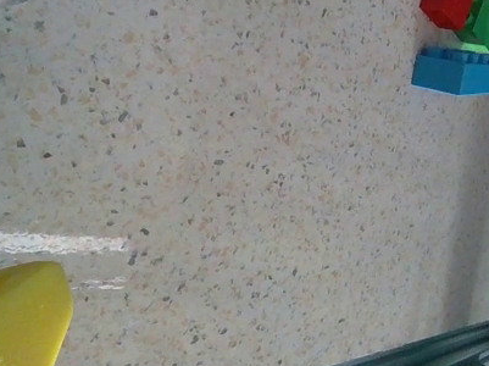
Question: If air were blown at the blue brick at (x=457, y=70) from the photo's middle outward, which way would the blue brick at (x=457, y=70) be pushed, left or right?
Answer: right

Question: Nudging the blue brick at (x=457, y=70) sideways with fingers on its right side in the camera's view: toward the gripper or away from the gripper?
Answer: toward the gripper

